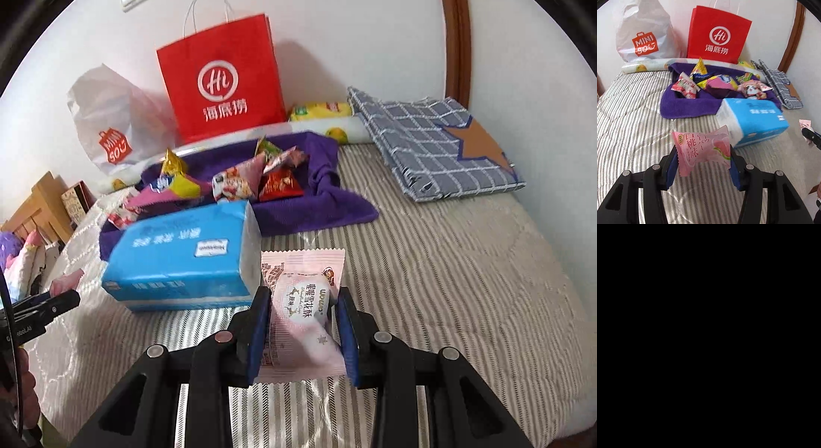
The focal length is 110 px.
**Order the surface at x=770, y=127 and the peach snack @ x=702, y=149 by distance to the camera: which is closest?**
The peach snack @ x=702, y=149

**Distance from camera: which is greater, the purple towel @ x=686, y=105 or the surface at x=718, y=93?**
The surface at x=718, y=93

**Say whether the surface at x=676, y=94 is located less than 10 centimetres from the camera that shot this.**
No

